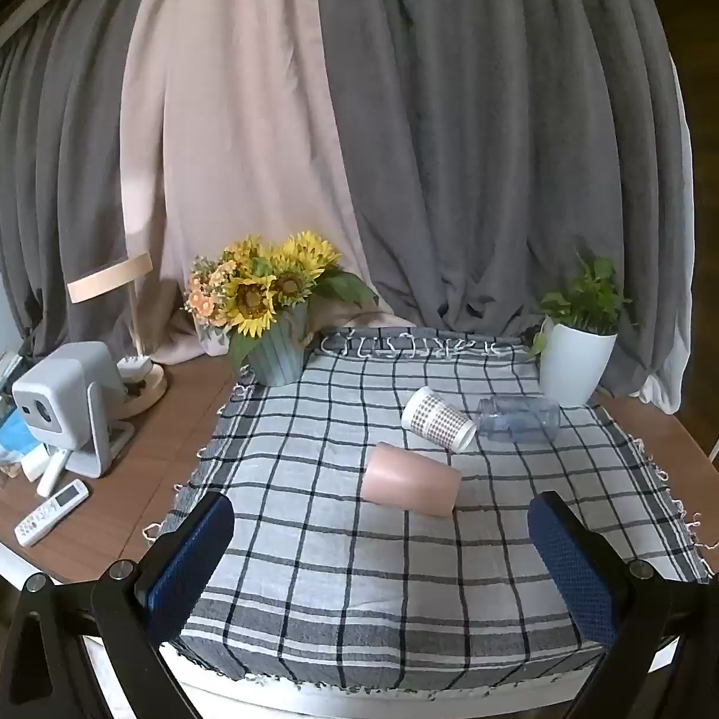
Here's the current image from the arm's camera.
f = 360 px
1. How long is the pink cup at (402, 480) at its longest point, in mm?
approximately 105 millimetres
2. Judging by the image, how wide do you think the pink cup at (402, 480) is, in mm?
approximately 67 millimetres
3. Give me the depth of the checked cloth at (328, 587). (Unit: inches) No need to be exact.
approximately 13 inches
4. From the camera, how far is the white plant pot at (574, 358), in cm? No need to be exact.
approximately 55 centimetres
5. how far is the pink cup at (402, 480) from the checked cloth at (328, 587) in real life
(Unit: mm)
approximately 146 millimetres
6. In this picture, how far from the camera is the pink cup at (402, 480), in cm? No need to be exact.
approximately 39 centimetres
